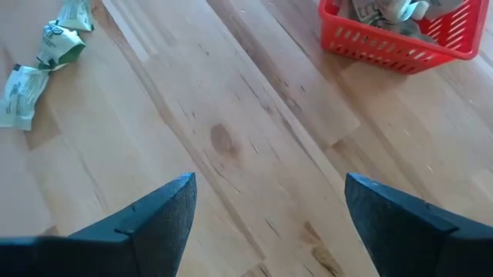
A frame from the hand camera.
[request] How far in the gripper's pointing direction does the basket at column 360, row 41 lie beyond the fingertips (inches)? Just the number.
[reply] 4.6
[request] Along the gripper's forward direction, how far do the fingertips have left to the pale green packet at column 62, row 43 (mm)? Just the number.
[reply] 142
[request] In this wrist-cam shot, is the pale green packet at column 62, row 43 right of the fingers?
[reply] no
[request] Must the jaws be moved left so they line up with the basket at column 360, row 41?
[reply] no
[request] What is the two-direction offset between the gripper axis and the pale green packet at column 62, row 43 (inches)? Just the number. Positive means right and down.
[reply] -7.1, -2.3
